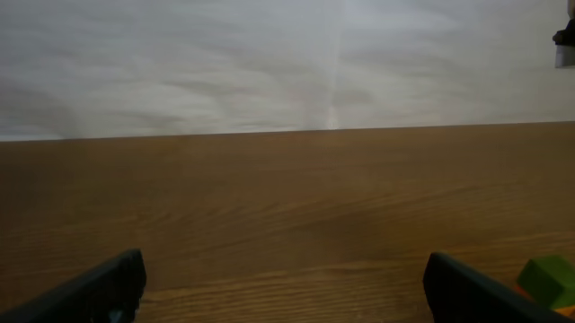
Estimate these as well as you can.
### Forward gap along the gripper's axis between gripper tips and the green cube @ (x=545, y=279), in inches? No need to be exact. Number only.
4

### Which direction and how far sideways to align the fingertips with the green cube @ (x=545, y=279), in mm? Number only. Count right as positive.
189

